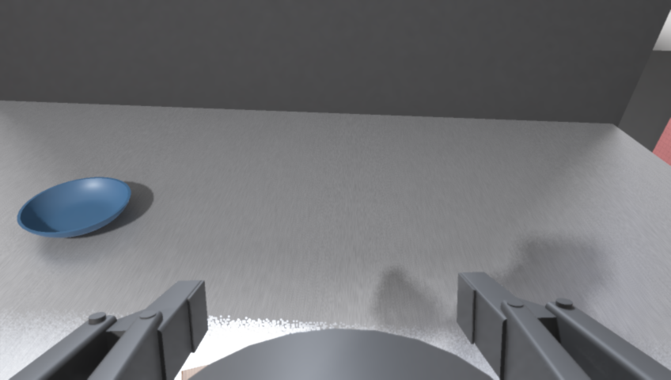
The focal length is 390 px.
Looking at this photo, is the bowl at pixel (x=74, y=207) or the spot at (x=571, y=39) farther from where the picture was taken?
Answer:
the spot at (x=571, y=39)
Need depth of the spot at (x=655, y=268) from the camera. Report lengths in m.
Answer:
0.409 m
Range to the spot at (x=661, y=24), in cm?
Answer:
63.8 cm
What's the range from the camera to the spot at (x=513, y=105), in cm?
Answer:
72.2 cm
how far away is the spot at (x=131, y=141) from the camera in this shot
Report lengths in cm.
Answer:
62.4 cm
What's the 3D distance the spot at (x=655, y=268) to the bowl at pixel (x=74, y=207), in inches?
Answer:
25.6 in
